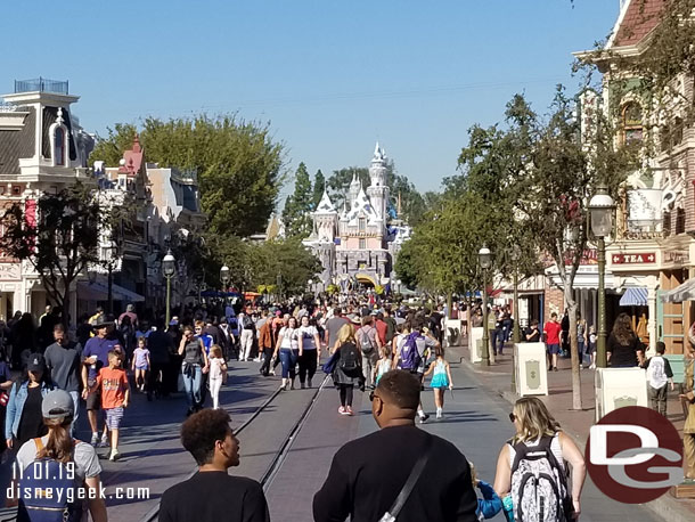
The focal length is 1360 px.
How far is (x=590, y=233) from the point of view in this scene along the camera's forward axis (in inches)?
1019

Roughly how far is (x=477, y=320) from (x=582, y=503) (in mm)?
42606

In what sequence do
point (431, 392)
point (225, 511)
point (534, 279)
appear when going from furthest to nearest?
point (534, 279) → point (431, 392) → point (225, 511)

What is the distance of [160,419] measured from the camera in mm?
23125

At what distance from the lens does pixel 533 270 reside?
37.6m

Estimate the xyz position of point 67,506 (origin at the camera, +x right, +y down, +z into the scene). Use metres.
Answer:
(-1.59, 1.39, 7.71)

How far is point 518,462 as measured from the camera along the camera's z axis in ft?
26.2

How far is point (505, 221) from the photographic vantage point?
28.6m

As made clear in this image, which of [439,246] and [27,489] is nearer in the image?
[27,489]

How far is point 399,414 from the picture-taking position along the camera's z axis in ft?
19.7

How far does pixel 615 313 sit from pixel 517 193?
25218 millimetres

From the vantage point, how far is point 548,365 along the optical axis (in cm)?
4019

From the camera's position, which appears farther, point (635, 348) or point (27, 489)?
point (635, 348)

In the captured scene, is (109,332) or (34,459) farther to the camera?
(109,332)

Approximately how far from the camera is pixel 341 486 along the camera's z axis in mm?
5781

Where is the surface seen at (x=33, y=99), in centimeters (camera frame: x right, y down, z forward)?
(-1312, -674, 5684)

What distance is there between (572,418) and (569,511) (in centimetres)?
1481

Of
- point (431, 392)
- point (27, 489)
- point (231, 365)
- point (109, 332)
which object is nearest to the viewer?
point (27, 489)

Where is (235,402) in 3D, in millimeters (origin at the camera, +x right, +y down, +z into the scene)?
(-2213, 2797, 26812)

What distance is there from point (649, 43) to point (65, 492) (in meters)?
9.77

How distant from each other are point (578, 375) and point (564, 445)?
16.7 metres

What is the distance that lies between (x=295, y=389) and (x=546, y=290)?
31677mm

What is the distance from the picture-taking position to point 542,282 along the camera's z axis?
193 feet
